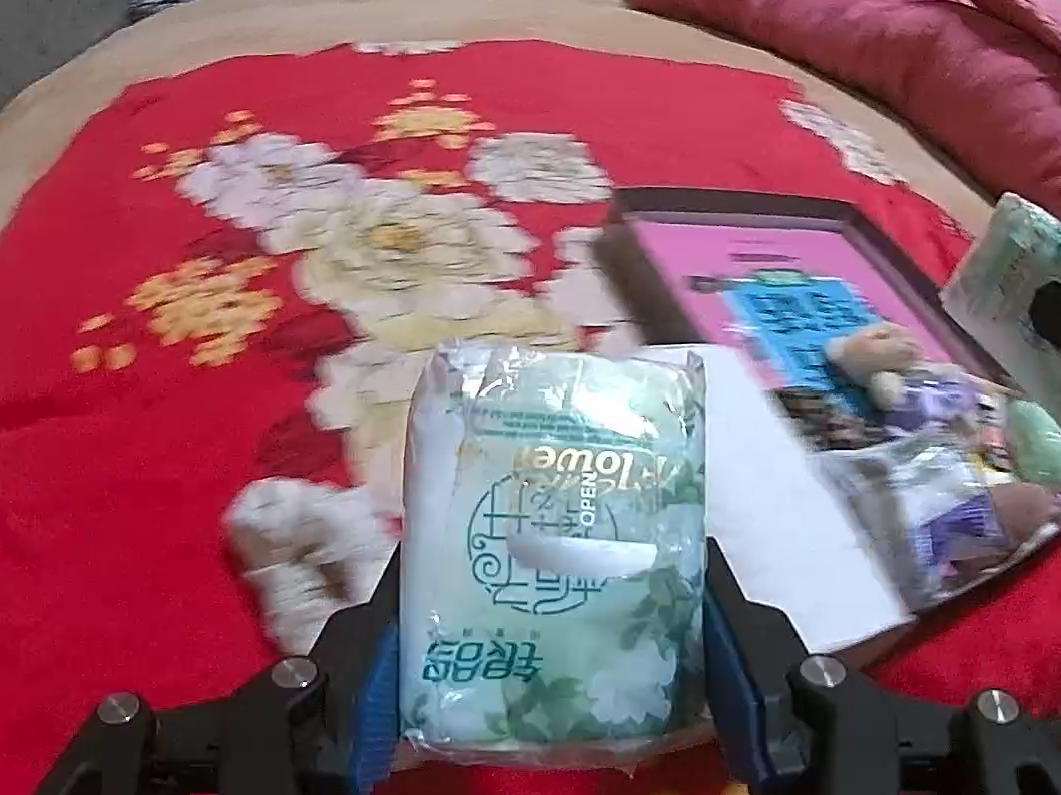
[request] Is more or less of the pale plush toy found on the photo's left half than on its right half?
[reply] More.
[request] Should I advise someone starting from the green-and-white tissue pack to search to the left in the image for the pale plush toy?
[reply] Yes.
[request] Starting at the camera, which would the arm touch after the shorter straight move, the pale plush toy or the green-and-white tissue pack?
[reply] The green-and-white tissue pack.
